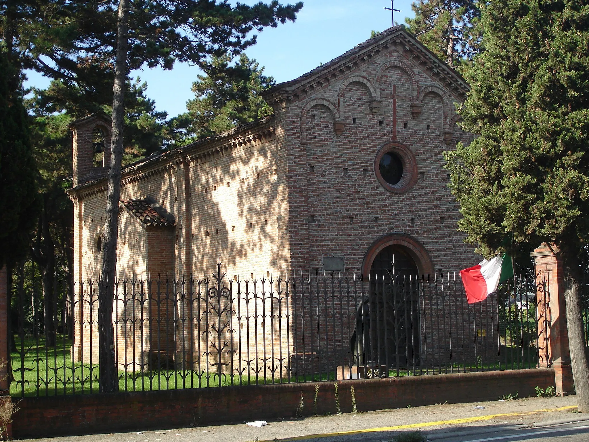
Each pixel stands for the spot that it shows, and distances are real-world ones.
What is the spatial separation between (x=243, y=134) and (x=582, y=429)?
11.5 metres

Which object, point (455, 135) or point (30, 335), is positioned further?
point (455, 135)

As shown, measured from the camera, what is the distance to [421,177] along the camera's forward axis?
18.5 metres

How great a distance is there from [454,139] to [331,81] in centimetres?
420

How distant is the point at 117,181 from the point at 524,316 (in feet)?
29.8

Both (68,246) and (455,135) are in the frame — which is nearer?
(455,135)

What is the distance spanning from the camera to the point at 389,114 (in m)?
18.2

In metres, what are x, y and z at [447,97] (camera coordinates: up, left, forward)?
(3.51, -4.36, 19.09)

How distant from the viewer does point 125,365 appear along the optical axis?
10320 millimetres

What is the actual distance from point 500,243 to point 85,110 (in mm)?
17111

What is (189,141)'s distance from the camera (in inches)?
1681

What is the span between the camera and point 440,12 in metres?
40.3

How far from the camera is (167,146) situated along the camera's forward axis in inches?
1736

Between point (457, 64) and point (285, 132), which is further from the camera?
point (457, 64)

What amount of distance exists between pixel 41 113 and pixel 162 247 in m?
13.6

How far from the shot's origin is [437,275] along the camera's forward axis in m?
18.1

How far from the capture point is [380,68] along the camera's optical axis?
59.4ft

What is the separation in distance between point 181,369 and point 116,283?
303 inches

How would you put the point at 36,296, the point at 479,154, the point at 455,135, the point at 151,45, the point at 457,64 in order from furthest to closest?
the point at 457,64 → the point at 455,135 → the point at 151,45 → the point at 479,154 → the point at 36,296

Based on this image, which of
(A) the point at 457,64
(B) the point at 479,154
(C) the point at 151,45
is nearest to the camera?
(B) the point at 479,154

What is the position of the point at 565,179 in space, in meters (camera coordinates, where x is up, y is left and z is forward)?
(0.67, -4.36, 10.78)

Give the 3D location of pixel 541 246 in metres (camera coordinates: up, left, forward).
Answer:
(-0.50, -4.88, 13.20)

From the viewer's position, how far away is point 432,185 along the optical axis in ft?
61.2
